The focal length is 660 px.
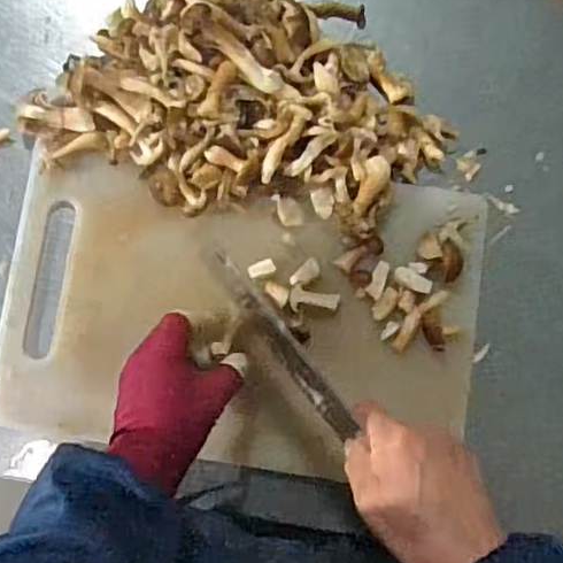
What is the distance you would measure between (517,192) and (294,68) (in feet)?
0.72

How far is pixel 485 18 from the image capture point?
1.941ft

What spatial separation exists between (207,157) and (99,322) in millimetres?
165

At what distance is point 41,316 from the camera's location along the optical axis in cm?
54.3

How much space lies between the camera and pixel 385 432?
0.41 metres

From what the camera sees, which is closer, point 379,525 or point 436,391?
point 379,525

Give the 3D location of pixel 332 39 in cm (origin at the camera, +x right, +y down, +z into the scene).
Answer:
(4.3, -20.4, 55.1)

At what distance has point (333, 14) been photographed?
1.865 feet

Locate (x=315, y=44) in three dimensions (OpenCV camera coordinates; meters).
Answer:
(0.029, -0.200, 0.549)

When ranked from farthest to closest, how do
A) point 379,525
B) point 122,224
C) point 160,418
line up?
point 122,224 → point 160,418 → point 379,525

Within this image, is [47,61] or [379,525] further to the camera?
[47,61]

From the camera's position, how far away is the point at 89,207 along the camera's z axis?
1.789 ft

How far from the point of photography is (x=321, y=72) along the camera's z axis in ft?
1.77

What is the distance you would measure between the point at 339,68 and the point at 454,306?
8.60 inches

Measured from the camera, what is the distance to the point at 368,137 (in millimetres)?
539

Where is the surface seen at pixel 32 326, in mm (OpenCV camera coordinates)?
(-209, 38, 542)

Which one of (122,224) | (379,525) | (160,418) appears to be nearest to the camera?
(379,525)

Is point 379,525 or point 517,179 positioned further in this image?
point 517,179

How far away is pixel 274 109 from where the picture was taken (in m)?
0.54

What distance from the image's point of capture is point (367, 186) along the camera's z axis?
53.6 centimetres

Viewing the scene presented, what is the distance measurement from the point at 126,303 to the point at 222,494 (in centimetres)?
17.4

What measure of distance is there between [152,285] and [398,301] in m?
0.20

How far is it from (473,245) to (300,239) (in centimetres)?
14.2
